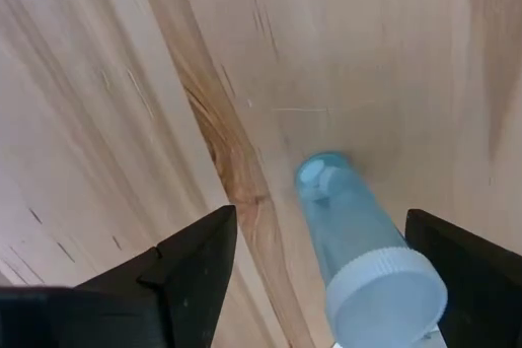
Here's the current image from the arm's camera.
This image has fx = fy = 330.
[INFO] claw tip to the white cap at pixel (387,290) distance: 1.5 inches
